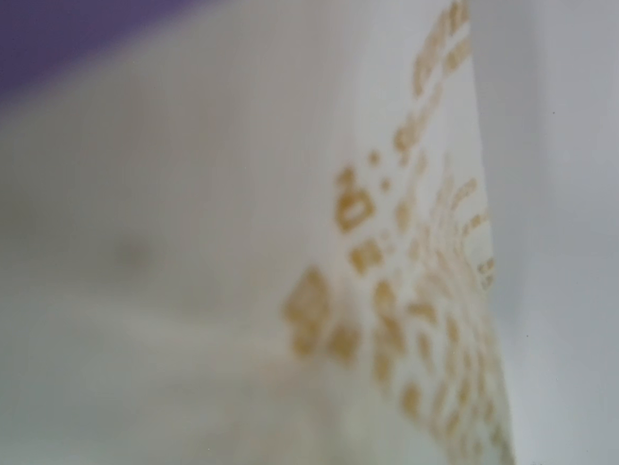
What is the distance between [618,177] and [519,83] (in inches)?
3.48

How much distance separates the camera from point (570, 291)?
0.217m

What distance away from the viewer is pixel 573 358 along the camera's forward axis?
23.6 centimetres

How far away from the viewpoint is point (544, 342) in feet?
0.764

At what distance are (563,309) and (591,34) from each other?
163 millimetres

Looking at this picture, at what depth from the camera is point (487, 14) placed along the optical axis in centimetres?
16.3

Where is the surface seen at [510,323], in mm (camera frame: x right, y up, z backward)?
(139, -58, -229)

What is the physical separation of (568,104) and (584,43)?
3.0 cm

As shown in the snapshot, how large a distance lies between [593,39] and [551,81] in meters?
0.029

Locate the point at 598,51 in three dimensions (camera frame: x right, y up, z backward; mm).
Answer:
(156, 92, -163)

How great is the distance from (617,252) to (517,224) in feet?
0.249

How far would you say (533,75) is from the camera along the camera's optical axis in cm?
17.1

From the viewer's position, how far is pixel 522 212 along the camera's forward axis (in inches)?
7.87

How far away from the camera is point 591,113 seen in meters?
0.175

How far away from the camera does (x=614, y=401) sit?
24.9 centimetres

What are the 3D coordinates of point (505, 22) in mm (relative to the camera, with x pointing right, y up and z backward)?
(101, 101, -164)

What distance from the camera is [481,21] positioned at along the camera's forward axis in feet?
0.541
